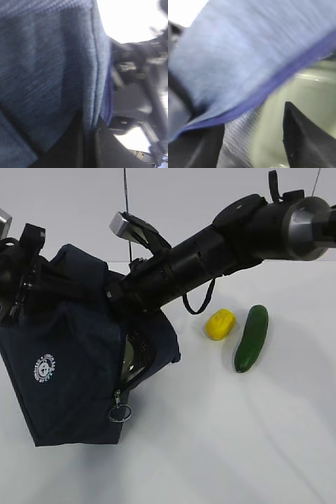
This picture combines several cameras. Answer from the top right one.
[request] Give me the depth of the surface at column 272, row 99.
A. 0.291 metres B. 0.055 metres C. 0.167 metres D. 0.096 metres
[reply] A
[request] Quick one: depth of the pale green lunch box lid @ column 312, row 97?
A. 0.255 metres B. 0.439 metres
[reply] A
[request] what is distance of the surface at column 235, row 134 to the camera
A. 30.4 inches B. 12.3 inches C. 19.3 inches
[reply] B
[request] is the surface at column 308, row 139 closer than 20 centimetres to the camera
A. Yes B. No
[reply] A
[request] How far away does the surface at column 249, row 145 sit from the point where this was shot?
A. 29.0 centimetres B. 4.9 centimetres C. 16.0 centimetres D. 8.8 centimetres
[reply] A
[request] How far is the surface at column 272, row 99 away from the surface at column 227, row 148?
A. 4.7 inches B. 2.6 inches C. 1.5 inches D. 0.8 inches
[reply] A
